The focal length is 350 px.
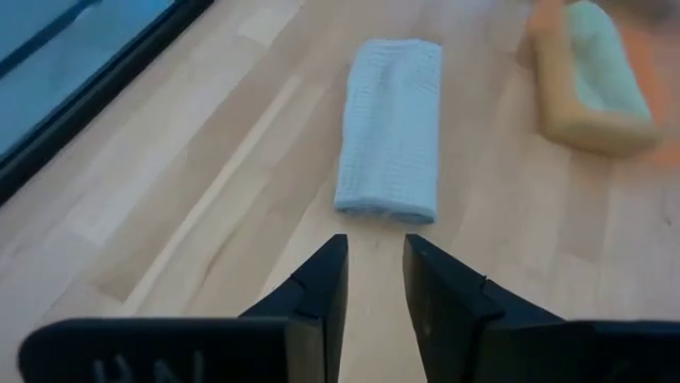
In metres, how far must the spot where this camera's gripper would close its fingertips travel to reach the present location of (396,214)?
0.218

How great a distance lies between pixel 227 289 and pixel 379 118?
0.220m

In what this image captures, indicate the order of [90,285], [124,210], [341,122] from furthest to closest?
[341,122]
[124,210]
[90,285]

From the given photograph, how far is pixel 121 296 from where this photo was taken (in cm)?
27.5

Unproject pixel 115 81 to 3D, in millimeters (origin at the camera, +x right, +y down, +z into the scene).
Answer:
(-237, -118, 355)

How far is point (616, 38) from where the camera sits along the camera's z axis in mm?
397

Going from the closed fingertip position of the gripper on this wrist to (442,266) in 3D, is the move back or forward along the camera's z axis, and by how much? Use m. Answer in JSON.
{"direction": "back", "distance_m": 0.028}

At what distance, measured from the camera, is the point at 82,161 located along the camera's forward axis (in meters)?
0.322

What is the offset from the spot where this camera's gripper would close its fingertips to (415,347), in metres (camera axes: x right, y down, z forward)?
(0.050, 0.107, 0.175)

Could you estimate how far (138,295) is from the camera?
0.277 m

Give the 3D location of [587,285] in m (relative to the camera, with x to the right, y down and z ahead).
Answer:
(0.233, 0.086, 0.325)

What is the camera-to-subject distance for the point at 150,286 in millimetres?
281

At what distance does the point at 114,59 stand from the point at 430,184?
353mm

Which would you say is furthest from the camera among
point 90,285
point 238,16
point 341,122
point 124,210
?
point 238,16

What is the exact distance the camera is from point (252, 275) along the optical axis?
295mm

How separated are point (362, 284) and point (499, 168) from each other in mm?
200

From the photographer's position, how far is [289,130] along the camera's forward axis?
0.364 meters

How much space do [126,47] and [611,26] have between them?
55.6cm

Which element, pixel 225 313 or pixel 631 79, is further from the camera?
pixel 631 79

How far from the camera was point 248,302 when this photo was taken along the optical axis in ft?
0.933

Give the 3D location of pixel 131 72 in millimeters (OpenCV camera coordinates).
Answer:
(-228, -131, 367)

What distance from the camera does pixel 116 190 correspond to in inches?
12.34

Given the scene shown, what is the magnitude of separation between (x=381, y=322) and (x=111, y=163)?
29.1 cm

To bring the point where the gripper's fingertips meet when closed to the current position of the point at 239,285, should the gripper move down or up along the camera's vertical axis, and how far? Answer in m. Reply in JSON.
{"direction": "down", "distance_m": 0.057}

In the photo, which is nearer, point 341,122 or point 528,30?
point 341,122

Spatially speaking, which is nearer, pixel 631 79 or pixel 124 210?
pixel 124 210

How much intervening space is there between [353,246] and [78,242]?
0.776 ft
